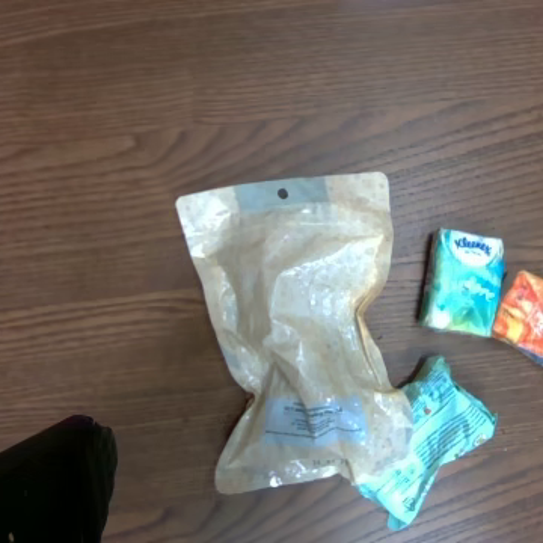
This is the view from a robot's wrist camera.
In the left-right direction, how far is the beige pouch near (300, 347) from the fingers (millimetres)? Answer: 26 mm left
Along the approach direction, how far must the gripper still advance to reach the beige pouch near (300, 347) (millimetres)? Answer: 204 mm
